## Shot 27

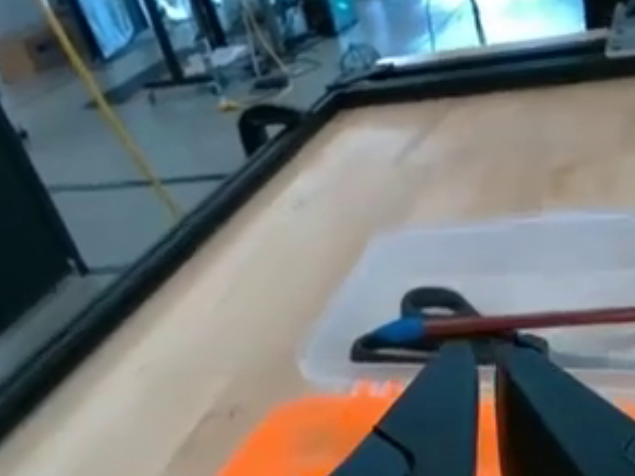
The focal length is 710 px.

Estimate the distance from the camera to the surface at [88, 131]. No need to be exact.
roughly 13 feet
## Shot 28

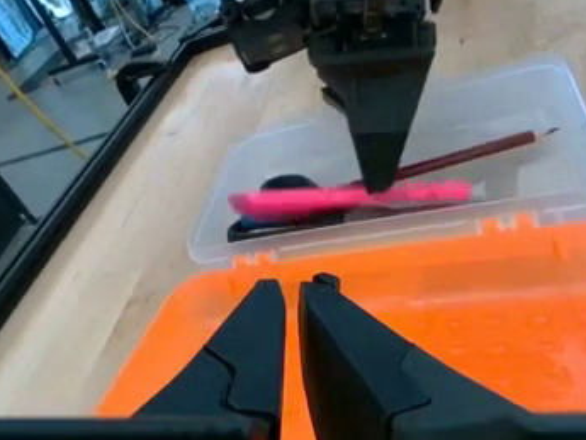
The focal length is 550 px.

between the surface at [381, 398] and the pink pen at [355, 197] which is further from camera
the pink pen at [355, 197]
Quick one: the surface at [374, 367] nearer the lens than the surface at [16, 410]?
yes
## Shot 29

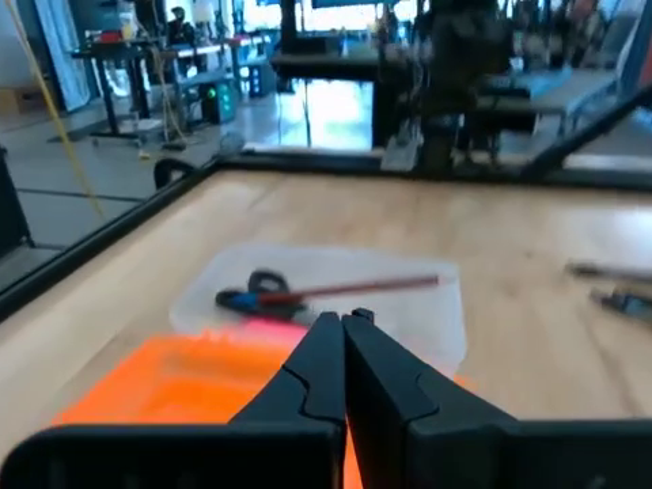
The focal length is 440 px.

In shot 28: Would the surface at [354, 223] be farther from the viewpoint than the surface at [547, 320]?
yes
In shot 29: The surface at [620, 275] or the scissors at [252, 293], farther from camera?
the surface at [620, 275]
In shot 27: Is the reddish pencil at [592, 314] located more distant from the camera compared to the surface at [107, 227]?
no
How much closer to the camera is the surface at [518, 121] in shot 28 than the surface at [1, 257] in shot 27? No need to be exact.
6 feet
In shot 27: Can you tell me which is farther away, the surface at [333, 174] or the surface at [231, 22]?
the surface at [231, 22]
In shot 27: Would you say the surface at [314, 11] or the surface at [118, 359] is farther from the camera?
the surface at [314, 11]
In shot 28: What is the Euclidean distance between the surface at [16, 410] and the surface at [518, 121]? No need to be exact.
roughly 1 foot
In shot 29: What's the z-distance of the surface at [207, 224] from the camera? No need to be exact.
roughly 2 feet
